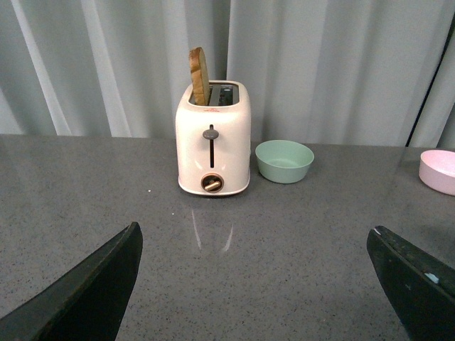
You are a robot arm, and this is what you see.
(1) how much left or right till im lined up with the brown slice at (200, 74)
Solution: 54 mm left
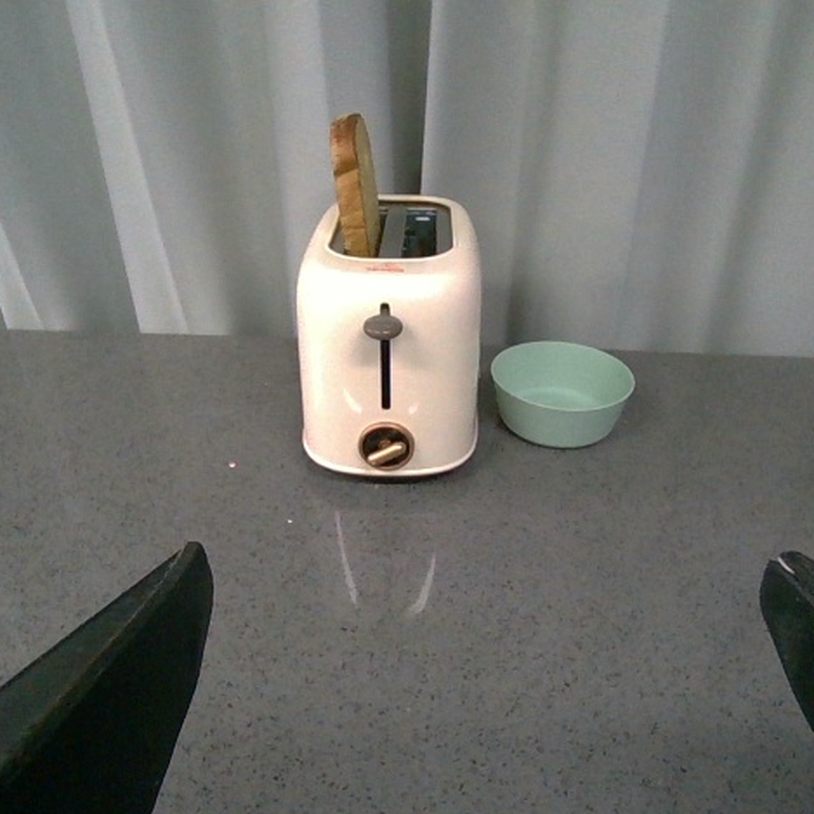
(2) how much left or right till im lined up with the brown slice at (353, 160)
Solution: 54 mm left
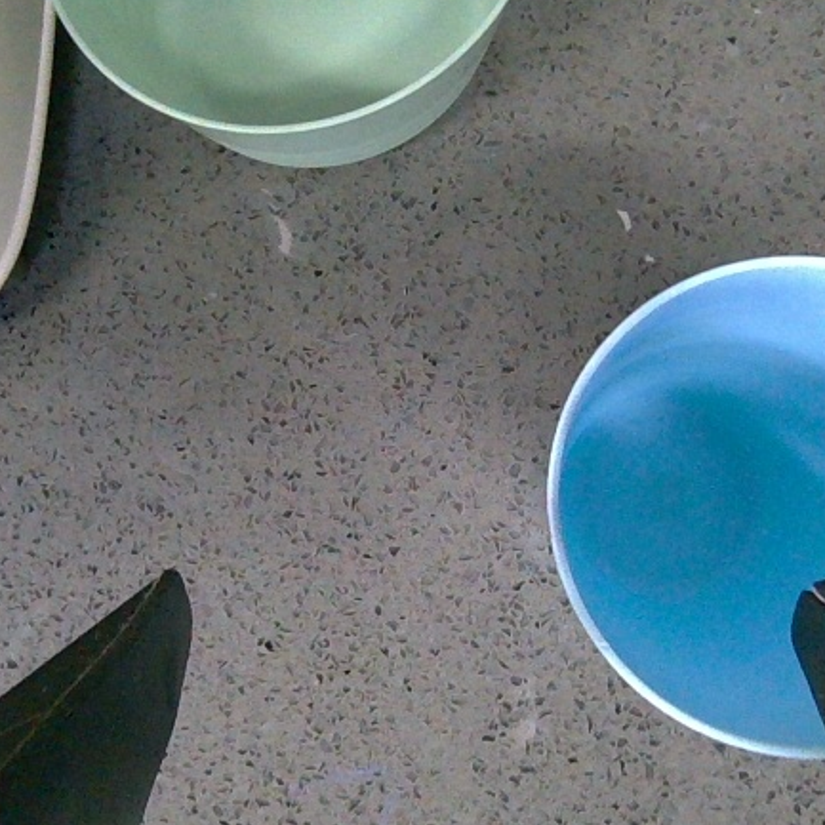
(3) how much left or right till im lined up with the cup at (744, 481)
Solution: 75 mm right
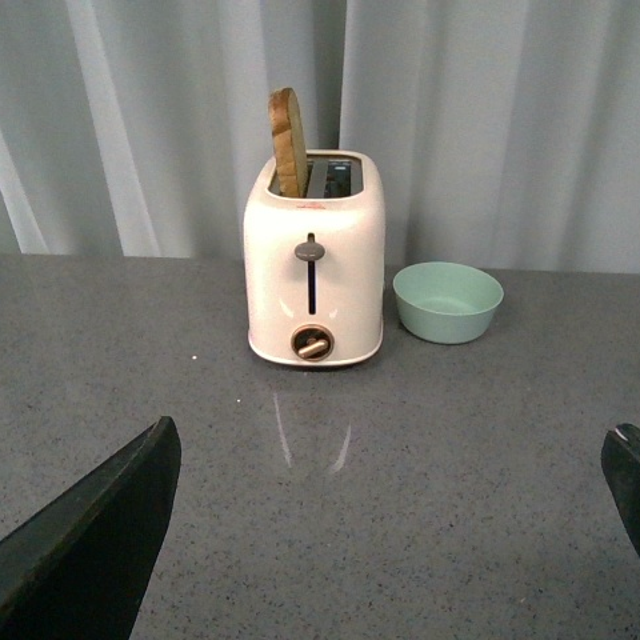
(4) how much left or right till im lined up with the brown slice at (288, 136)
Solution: 54 mm left
